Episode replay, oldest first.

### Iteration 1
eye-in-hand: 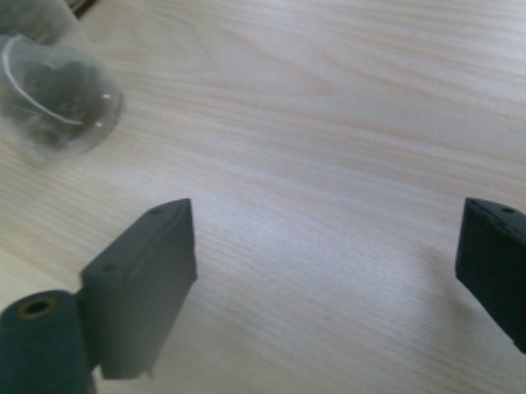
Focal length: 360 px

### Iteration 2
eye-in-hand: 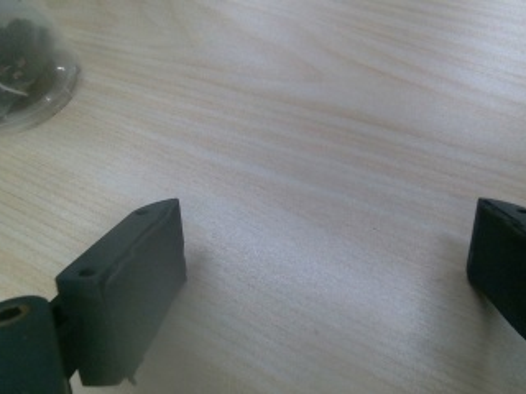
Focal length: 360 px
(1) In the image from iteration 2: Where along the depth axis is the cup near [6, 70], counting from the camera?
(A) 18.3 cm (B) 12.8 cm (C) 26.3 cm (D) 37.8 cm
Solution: B
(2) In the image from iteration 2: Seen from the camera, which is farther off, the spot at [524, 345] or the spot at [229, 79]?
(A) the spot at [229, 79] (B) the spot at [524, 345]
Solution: A
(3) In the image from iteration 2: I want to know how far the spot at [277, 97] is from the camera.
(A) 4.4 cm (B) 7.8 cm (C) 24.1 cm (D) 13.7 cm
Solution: D
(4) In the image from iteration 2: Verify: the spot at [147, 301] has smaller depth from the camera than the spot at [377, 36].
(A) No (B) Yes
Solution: B
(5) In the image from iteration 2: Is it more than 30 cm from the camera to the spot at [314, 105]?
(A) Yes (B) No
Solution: B
